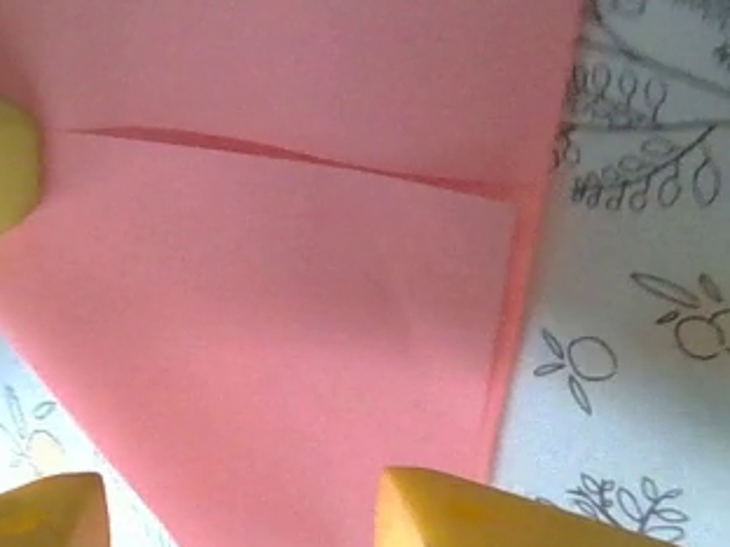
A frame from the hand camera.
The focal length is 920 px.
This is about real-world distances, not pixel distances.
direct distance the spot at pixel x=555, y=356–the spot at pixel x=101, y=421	8.0 centimeters
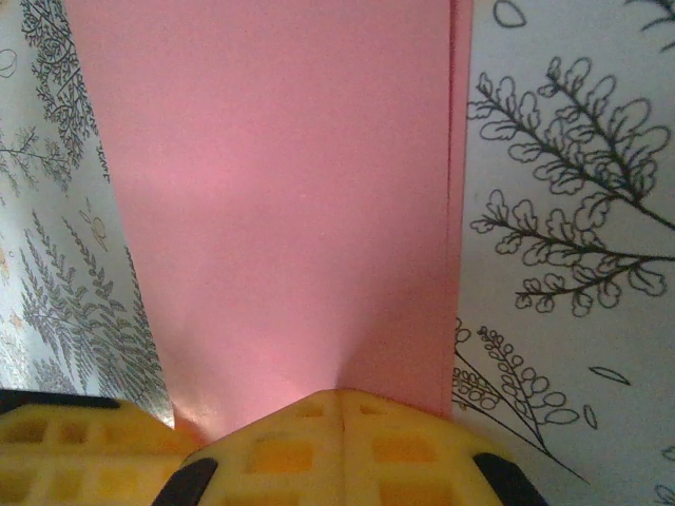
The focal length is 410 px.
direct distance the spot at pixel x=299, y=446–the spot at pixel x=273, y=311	3.3 centimeters
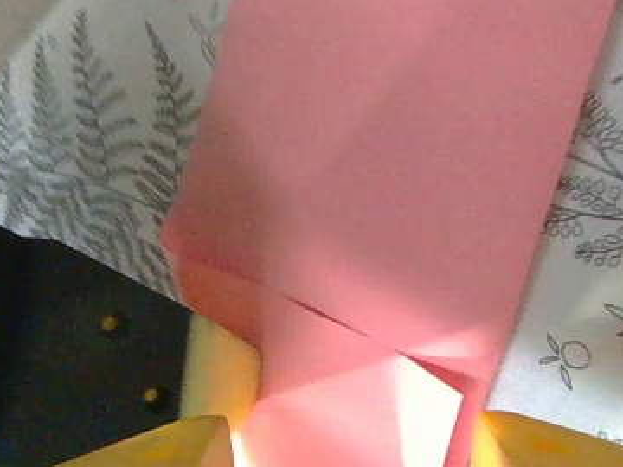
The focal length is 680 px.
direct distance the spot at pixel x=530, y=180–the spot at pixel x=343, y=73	5.3 centimeters
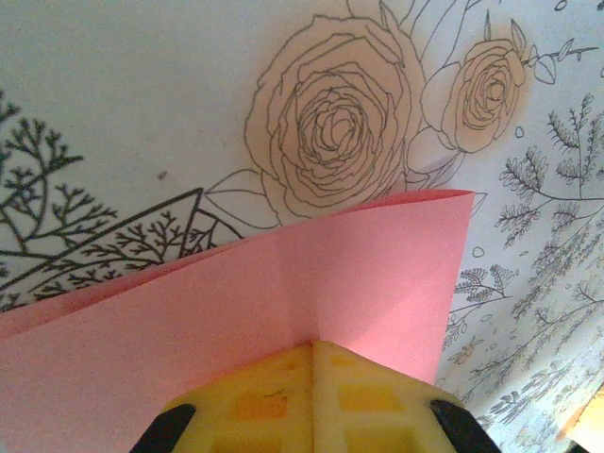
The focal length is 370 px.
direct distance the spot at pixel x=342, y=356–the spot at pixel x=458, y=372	8.6 centimeters
